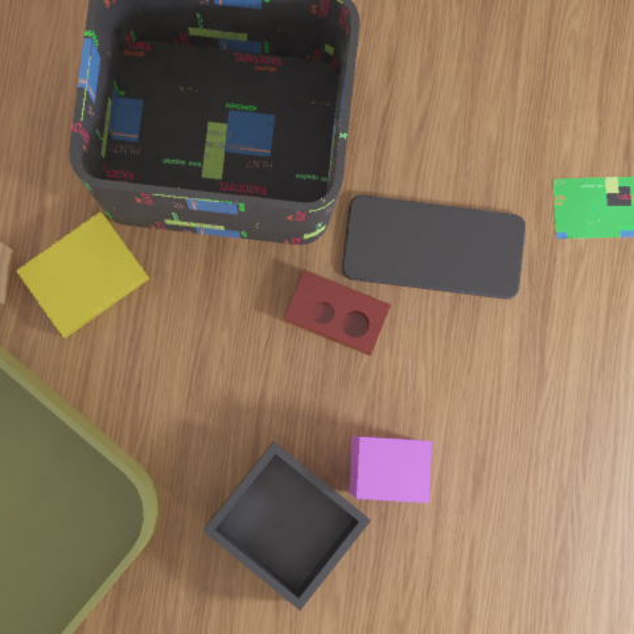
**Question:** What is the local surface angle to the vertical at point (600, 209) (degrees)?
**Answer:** roughly 90 deg

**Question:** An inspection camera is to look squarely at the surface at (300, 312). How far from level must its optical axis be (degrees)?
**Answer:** roughly 90 deg

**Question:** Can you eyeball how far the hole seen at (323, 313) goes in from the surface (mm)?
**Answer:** roughly 6 mm

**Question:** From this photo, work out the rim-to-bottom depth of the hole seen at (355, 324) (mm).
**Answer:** roughly 11 mm

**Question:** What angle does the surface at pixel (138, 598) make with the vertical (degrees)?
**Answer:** roughly 90 deg

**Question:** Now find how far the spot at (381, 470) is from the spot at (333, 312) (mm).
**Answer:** roughly 151 mm

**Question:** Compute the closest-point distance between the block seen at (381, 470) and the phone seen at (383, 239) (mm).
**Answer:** roughly 132 mm

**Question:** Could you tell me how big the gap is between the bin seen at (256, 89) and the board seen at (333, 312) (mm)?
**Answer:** roughly 24 mm

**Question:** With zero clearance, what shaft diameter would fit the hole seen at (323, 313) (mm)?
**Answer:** roughly 19 mm

